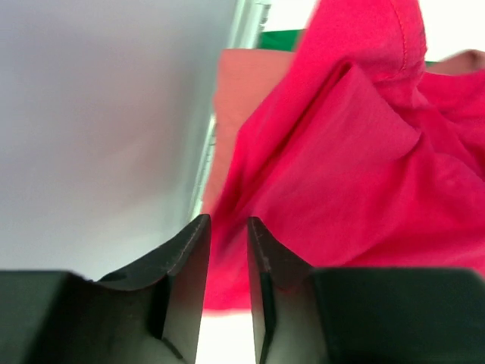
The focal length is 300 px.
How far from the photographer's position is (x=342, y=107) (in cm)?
15.8

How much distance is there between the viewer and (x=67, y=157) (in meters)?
0.22

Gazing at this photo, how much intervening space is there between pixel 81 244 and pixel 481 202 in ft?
1.00

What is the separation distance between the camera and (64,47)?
19.2cm

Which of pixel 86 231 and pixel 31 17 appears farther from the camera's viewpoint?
pixel 86 231

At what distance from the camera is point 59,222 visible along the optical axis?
0.763 feet

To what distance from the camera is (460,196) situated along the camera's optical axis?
0.19 m

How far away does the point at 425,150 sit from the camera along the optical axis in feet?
0.64

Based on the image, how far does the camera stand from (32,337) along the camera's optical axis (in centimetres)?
2.9

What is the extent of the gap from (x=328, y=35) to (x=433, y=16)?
0.18m

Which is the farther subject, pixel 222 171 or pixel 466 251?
pixel 222 171

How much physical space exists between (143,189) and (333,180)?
0.21 m

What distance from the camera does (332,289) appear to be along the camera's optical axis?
0.107 ft

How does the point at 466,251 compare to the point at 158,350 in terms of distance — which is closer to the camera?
the point at 158,350

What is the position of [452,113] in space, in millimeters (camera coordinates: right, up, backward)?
(155, 53, -213)

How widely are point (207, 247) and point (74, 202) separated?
15.7 cm

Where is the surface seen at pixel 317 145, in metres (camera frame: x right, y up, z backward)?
(0.043, 0.023, -0.162)

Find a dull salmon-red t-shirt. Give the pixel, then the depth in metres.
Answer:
(237,75), 0.284 metres

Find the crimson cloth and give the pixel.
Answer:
[357,167]
